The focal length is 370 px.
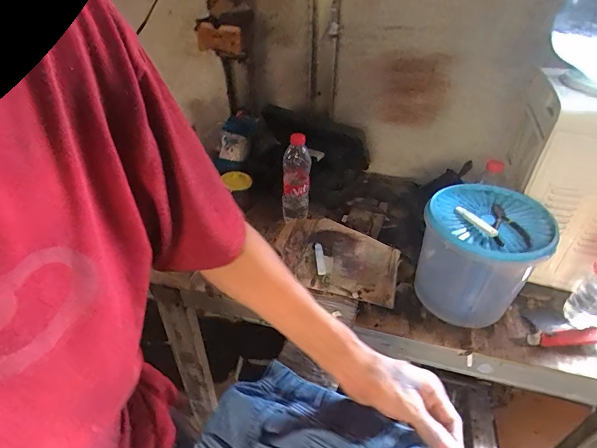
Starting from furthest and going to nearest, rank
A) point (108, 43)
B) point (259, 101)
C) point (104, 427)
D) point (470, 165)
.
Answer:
point (259, 101)
point (470, 165)
point (104, 427)
point (108, 43)

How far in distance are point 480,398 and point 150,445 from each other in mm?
1231

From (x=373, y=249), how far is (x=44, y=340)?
1.859ft

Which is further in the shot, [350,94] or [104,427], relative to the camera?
[350,94]

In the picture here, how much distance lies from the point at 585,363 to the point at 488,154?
1.732 feet

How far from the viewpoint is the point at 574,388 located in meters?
0.63

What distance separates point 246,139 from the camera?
1048 mm

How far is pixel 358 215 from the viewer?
0.88 meters

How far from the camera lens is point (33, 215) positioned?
225mm

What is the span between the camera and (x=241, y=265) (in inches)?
17.18

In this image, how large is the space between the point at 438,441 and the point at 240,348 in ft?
3.73

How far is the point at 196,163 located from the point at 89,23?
0.445 feet

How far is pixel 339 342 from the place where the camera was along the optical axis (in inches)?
16.11

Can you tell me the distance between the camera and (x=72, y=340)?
0.28 metres

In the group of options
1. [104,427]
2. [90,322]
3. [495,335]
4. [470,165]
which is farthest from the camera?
[470,165]

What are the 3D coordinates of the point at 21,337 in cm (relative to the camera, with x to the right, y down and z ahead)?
(-18.4, 7.6, 24.5)

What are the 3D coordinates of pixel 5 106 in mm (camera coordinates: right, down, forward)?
(-160, -64, 202)

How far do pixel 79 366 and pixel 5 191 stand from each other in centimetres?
15.9

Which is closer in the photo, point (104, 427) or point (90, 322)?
point (90, 322)

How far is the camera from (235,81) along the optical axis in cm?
101.7

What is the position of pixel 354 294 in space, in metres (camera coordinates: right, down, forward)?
(0.098, 0.124, 0.648)

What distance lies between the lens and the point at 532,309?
733 mm
